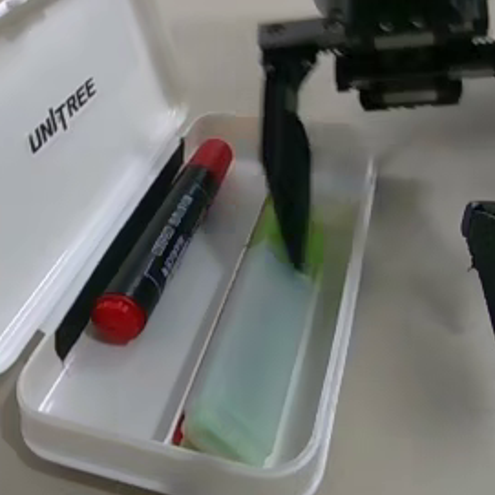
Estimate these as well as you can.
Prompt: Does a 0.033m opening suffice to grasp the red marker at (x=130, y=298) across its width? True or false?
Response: true

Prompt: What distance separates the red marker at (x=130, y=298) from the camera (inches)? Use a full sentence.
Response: The red marker at (x=130, y=298) lies at roughly 8.4in from the camera.

